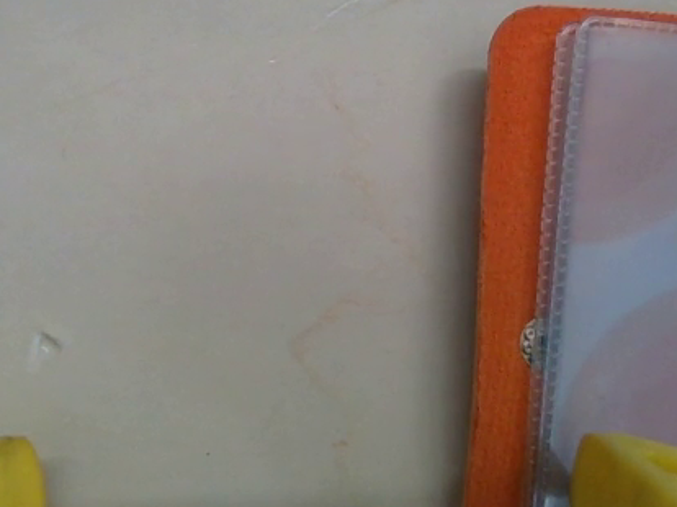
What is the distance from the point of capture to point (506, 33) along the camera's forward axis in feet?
0.318

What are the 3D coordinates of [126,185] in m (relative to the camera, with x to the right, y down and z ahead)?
(-0.034, -0.011, 0.100)

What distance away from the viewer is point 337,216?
0.346 feet

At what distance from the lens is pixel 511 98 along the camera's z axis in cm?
9.7

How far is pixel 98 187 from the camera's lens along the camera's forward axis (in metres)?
0.100

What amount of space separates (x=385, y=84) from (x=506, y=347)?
0.046 metres

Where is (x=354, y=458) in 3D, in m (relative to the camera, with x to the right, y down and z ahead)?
(0.002, 0.033, 0.106)

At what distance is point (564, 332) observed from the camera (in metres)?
0.098

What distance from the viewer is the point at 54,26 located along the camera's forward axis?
9.8 cm

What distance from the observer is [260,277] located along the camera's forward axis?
104mm

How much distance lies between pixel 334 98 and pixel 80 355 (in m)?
0.058

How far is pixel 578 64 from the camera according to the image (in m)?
0.096

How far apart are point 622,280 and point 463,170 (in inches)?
1.16

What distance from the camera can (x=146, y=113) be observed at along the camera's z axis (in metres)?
0.101

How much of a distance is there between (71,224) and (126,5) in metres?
0.036

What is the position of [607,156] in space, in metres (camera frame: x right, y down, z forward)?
(0.040, -0.015, 0.098)

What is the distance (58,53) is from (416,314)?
0.072 m
